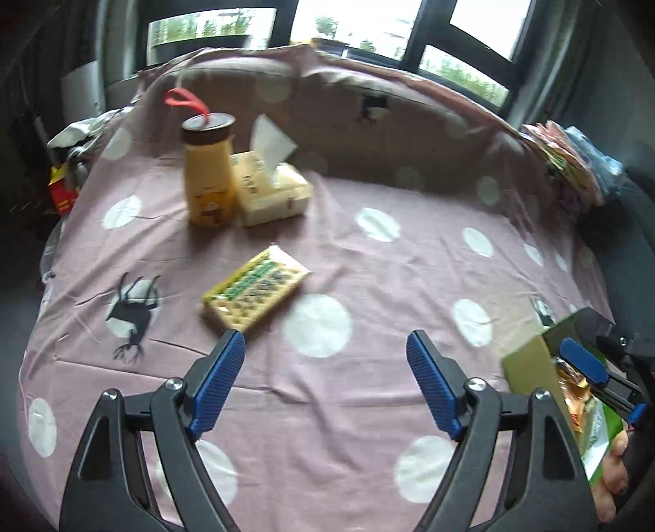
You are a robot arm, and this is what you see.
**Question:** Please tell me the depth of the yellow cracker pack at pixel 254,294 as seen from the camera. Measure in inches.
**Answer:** The camera is 9.2 inches from the yellow cracker pack at pixel 254,294.

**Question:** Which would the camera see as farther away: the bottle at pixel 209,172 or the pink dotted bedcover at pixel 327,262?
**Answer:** That's the pink dotted bedcover.

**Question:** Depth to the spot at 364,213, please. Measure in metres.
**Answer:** Depth: 0.373 metres.

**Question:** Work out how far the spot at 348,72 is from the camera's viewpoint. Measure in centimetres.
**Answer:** It's about 39.7 centimetres away.

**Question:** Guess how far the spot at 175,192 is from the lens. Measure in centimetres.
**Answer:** That's 32.0 centimetres.

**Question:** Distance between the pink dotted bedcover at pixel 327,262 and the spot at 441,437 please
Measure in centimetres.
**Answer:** Somewhere around 23.4 centimetres.

